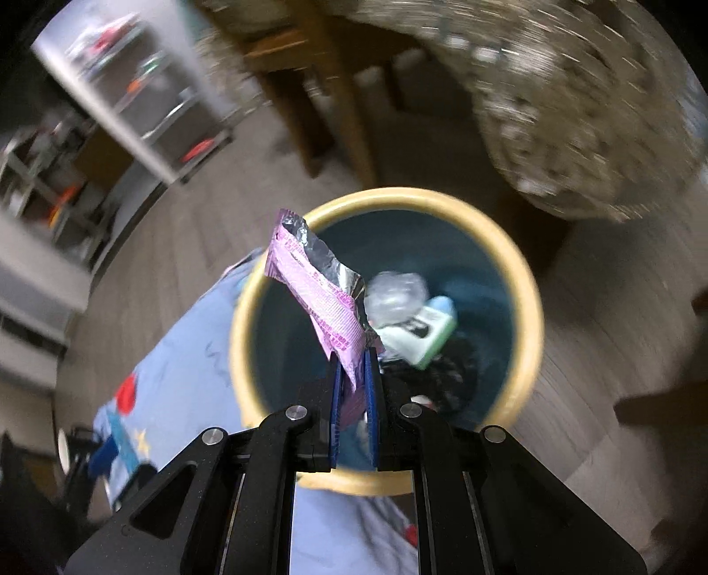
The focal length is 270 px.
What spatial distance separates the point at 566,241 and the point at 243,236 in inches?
31.43

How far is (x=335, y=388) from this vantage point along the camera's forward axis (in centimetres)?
9.1

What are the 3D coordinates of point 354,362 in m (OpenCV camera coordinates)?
(0.000, 0.028, 0.108)

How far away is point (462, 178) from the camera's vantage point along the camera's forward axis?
1.813 ft

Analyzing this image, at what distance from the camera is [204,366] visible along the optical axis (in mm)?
269

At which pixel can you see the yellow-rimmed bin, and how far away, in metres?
(528, 309), 0.163 metres

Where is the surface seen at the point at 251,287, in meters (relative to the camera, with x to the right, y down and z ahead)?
(-0.102, -0.005, 0.257)

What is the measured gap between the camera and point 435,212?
23.1 cm

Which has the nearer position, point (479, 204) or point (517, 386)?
point (517, 386)

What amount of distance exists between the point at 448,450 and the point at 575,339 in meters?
0.456

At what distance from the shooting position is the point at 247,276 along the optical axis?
342 millimetres

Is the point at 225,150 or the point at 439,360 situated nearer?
the point at 439,360

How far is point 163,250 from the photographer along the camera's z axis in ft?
2.949

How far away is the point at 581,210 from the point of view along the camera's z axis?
143mm

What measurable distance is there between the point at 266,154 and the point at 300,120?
351mm

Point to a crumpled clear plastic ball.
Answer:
(393,296)

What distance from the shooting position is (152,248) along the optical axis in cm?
95.5

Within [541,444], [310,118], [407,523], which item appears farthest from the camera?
[310,118]

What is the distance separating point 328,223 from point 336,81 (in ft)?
0.656

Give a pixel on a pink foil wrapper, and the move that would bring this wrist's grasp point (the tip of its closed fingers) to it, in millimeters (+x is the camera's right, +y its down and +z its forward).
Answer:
(316, 288), offset (-17, -38, -14)
